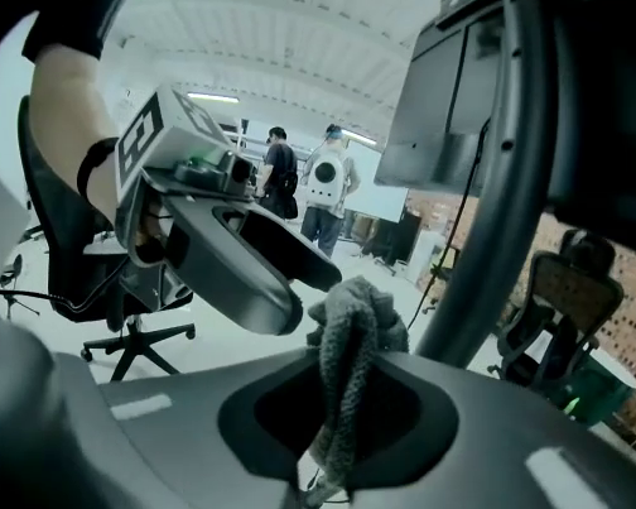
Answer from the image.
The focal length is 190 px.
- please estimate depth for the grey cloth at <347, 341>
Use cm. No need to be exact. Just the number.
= 8
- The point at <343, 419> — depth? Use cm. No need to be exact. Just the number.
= 8
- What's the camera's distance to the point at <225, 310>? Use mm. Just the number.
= 89
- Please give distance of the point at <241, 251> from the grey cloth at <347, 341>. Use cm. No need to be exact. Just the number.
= 7
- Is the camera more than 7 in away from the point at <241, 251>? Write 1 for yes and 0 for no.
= 0
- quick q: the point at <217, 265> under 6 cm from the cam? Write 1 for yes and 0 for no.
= 0
